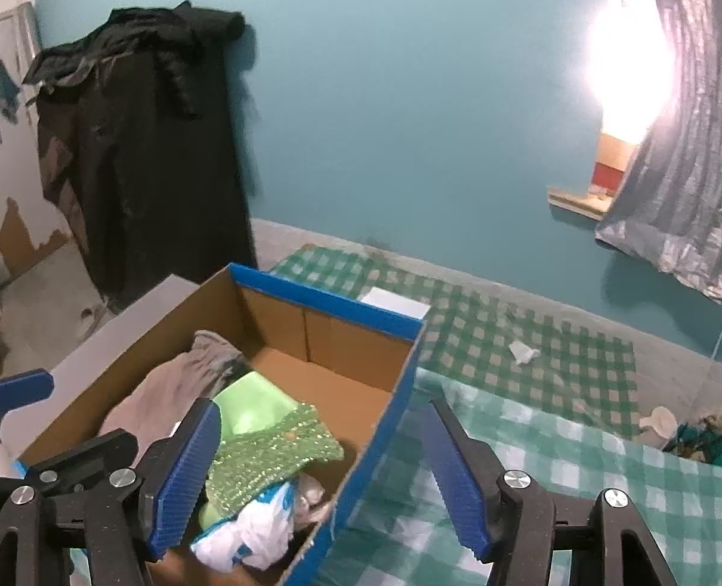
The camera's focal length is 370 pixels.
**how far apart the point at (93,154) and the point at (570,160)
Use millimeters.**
That's roughly 1230 millimeters.

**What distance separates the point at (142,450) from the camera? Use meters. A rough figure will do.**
0.23 meters or so.

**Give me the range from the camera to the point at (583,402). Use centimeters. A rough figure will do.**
The point at (583,402) sits about 77 centimeters away.

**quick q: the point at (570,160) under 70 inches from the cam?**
Yes.

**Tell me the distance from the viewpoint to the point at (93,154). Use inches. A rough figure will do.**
The point at (93,154) sits about 30 inches away.

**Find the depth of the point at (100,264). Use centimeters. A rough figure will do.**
It's 101 centimeters away.

